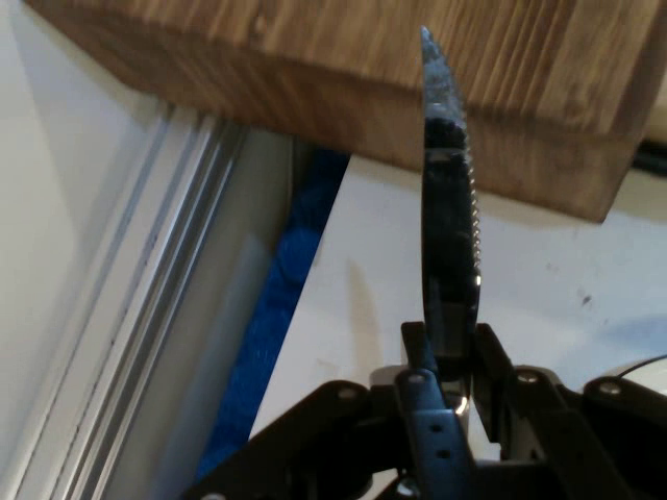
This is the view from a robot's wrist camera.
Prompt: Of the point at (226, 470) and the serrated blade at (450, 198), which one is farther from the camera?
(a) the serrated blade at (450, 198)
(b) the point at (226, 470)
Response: (a) the serrated blade at (450, 198)

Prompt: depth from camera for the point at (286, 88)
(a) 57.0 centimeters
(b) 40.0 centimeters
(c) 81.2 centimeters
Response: (b) 40.0 centimeters

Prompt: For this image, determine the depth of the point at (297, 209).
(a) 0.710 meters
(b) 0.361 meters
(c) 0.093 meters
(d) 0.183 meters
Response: (a) 0.710 meters

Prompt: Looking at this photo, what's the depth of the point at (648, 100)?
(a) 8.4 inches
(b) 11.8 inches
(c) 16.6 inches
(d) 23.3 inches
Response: (b) 11.8 inches

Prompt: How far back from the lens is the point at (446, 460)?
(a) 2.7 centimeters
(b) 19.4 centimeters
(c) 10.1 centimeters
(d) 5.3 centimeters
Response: (c) 10.1 centimeters

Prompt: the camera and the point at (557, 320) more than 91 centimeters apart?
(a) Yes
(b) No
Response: (b) No

